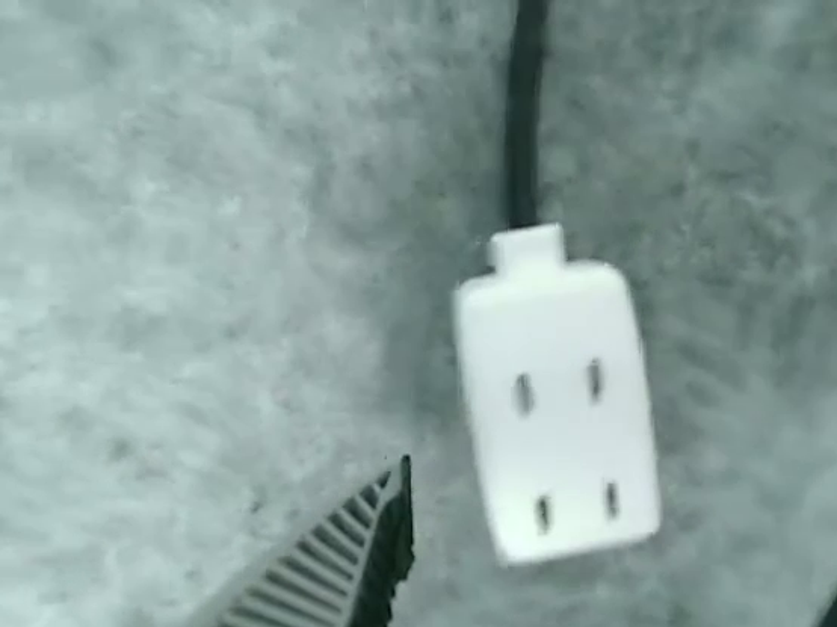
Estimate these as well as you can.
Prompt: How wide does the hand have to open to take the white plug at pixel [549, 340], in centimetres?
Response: 3.0 cm.

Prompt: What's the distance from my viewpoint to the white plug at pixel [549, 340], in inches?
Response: 4.3 in.

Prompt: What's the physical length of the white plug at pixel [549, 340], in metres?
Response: 0.056 m.

